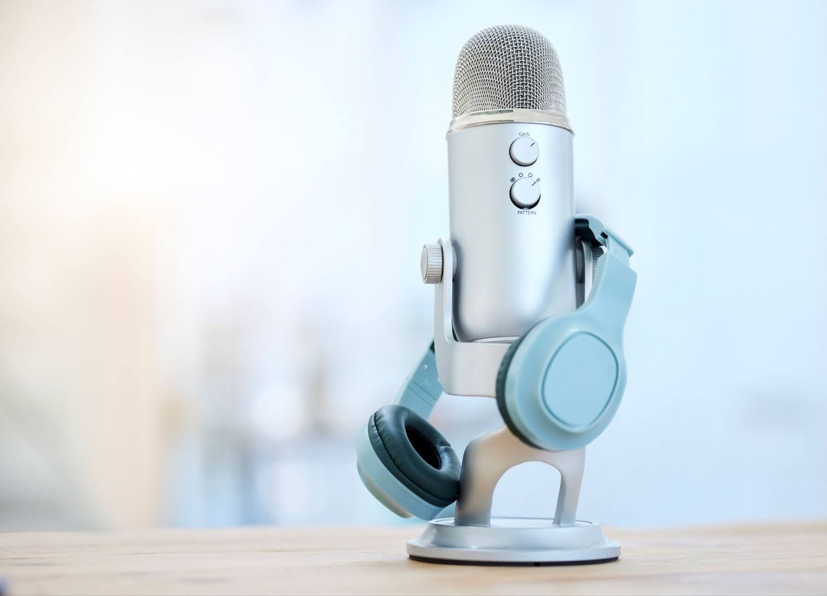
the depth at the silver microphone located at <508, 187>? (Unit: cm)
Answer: 84.4
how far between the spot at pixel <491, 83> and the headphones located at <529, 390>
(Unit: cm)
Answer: 18.9
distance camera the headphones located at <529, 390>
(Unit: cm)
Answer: 78.0
